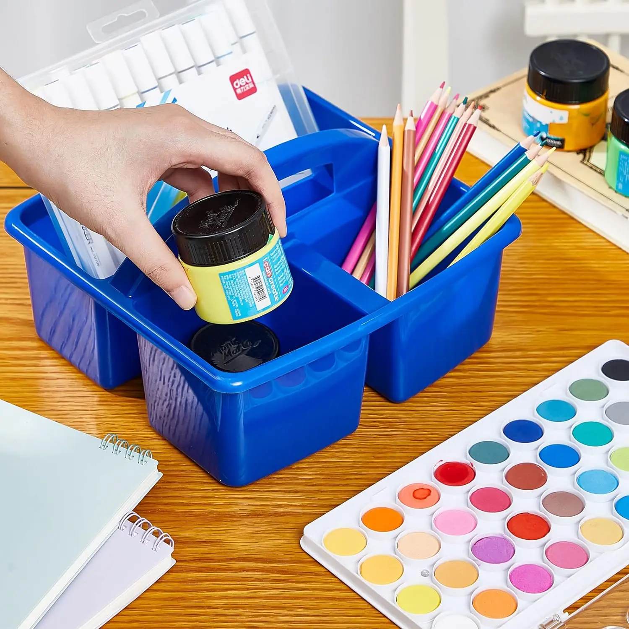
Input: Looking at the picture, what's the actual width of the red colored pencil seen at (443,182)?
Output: 7 millimeters
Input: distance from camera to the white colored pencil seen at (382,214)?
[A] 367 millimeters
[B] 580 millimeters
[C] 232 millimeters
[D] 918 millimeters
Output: D
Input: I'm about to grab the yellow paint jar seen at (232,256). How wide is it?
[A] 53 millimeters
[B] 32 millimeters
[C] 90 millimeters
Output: A
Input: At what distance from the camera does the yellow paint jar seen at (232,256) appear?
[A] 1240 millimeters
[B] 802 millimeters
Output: B
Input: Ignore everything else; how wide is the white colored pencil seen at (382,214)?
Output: 8 millimeters
